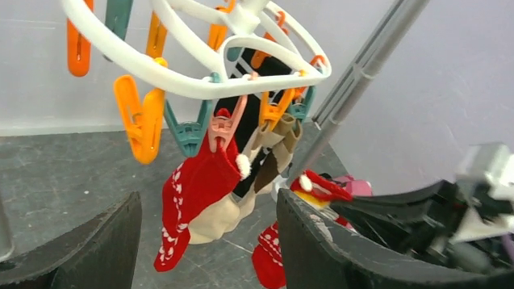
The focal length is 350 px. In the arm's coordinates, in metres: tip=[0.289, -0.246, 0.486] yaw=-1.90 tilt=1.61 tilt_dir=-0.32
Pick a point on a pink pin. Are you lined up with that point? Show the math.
Pink pin: pixel (222, 126)
Where the gripper would land if lowered straight down: below the image
Gap right in the image ≈ 0.033 m
Gap up in the image ≈ 0.127 m
Image right, in the arm's axes = (cos(yaw), sin(yaw)) = (cos(-1.90), sin(-1.90)) = (-0.323, -0.946)
Image up, in the arm's axes = (-sin(yaw), cos(yaw)) = (0.946, -0.323)
Move = gap right · image right + gap up · image up = 0.033 · (-0.323, -0.946) + 0.127 · (0.946, -0.323) = (0.109, -0.072) m
Target = tip + move = (0.289, -0.246) + (0.109, -0.072) = (0.398, -0.318) m
Distance to move = √(0.109² + (-0.072)²) = 0.131 m
Lined up (within 0.02 m)? 0.131 ≥ 0.02, so no
